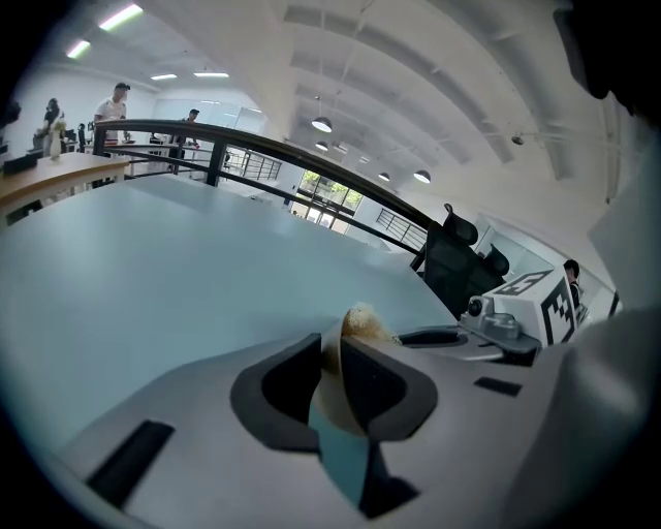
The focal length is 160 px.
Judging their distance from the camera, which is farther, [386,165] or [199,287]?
[386,165]

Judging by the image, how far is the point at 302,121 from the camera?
4505mm

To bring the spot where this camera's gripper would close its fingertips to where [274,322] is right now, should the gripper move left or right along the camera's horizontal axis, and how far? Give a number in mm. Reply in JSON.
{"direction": "left", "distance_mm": 81}

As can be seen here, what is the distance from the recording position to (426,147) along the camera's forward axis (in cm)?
369.1

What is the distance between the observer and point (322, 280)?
1.035ft

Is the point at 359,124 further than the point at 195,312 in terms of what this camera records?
Yes

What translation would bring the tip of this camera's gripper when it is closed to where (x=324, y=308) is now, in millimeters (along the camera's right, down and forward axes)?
(-17, 26, 140)

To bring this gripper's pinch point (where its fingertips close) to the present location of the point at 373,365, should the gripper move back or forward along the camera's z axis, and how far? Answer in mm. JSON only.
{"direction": "back", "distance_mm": 44}

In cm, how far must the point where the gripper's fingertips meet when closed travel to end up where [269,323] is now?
11.7

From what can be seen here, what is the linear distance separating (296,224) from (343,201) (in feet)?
21.75

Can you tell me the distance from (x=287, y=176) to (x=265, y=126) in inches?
93.27

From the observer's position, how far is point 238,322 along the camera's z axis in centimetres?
16.5

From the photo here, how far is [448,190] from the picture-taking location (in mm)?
4019

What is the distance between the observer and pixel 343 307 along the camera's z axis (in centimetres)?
27.1

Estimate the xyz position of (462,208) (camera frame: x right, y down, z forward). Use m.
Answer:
(3.960, -1.575, 3.753)

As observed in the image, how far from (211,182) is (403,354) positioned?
40.07 inches

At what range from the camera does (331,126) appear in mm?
3246

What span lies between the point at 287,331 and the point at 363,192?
76.2 centimetres

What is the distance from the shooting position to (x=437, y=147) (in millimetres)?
3443

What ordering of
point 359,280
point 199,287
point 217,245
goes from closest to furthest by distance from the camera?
point 199,287 < point 217,245 < point 359,280

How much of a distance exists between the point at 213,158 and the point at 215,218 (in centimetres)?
59.5

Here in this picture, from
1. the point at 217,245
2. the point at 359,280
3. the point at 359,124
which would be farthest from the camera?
the point at 359,124

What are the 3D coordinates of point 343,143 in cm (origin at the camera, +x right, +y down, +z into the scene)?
(49.3, -451.1, 516.2)

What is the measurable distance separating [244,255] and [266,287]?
90mm

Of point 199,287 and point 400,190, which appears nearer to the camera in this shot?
point 199,287

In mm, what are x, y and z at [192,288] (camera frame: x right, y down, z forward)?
(-184, 38, 167)

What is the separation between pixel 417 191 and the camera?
514.3 cm
